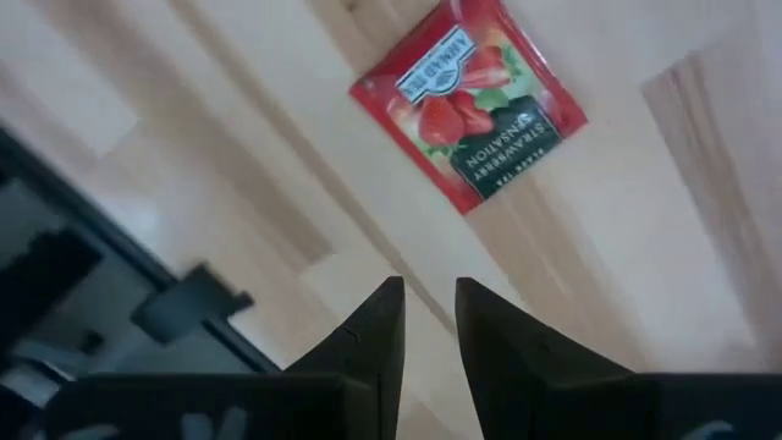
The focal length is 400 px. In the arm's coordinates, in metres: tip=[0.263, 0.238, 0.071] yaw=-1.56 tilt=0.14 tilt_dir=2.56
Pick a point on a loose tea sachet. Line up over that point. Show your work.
Loose tea sachet: pixel (468, 106)
Where the gripper would land: (430, 183)
Gap right in the picture ≈ 0.014 m
Gap up in the picture ≈ 0.035 m
Picture right, in the arm's axes = (cos(yaw), sin(yaw)) = (cos(-1.56), sin(-1.56)) = (0.011, -1.000)
Picture up, in the arm's axes = (-sin(yaw), cos(yaw)) = (1.000, 0.011)
Move = gap right × picture right + gap up × picture up = 0.014 × (0.011, -1.000) + 0.035 × (1.000, 0.011) = (0.035, -0.014) m
Goal = tip + move = (0.263, 0.238) + (0.035, -0.014) = (0.298, 0.224) m
Length of the move = √(0.035² + (-0.014)²) = 0.038 m
Lined up before the move (within 0.02 m)? 0.038 ≥ 0.02, so no
